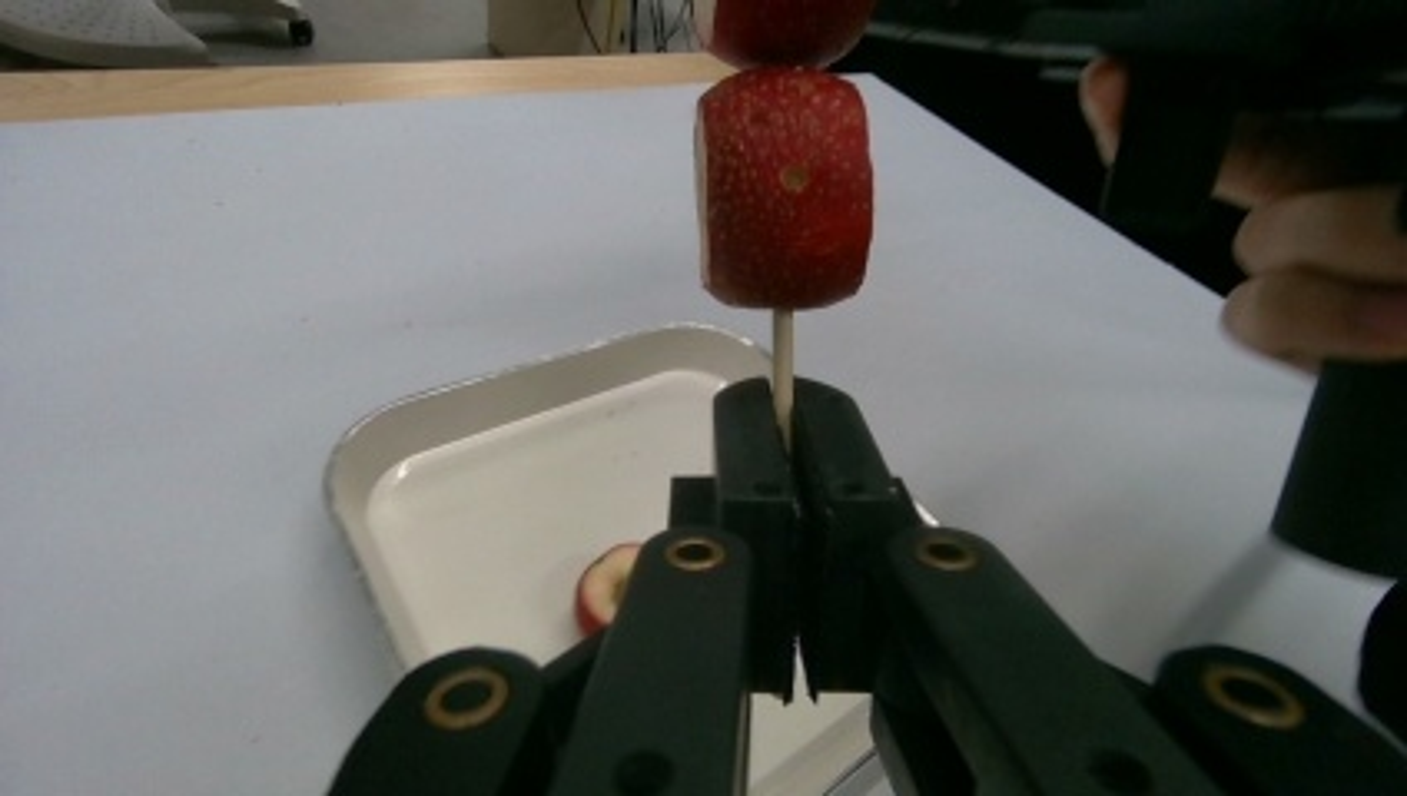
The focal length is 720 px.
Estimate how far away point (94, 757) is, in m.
0.150
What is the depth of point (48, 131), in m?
0.295
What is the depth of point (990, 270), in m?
0.390
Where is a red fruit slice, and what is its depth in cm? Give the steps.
Location: (784, 174)
Edge pixels: (783, 71), (783, 306)
Span in pixels = 306 - 71 = 235 px
Physical span ≈ 2.5 cm
Distance from the camera = focal length * physical span / span in pixels = 720 * 2.5 / 235 = 7.7 cm
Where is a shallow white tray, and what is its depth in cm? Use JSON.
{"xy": [506, 472], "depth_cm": 22.2}
